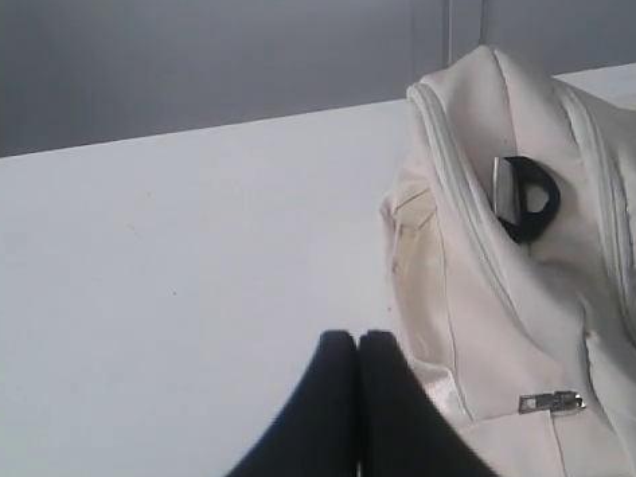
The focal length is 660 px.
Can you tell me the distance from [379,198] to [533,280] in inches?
12.57

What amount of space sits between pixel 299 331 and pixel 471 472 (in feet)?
1.366

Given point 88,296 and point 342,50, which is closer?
point 88,296

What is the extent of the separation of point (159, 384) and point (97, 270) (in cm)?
14.3

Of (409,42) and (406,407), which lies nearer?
(406,407)

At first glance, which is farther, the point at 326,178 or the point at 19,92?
the point at 19,92

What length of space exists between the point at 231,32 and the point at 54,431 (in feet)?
2.179

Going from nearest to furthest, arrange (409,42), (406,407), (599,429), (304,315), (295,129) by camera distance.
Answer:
1. (406,407)
2. (599,429)
3. (304,315)
4. (295,129)
5. (409,42)

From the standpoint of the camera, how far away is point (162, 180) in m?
0.655

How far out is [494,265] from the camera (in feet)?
0.986

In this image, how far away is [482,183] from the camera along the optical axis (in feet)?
1.094

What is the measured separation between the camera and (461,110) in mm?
361

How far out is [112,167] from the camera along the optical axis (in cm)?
68.5

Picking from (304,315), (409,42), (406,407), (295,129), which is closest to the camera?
(406,407)

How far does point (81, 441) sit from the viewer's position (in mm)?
441

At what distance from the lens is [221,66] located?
99.4 centimetres

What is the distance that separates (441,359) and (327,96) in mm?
701

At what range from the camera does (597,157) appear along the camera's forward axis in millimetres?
322

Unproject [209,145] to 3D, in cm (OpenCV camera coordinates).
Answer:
(-11.4, -9.7, 69.5)

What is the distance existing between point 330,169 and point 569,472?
1.226 ft

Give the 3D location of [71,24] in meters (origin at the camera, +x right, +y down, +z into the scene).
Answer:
(-0.344, -0.300, 0.937)

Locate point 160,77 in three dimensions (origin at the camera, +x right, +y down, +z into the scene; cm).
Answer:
(-23.7, -24.4, 100.0)

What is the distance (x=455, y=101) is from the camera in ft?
1.195
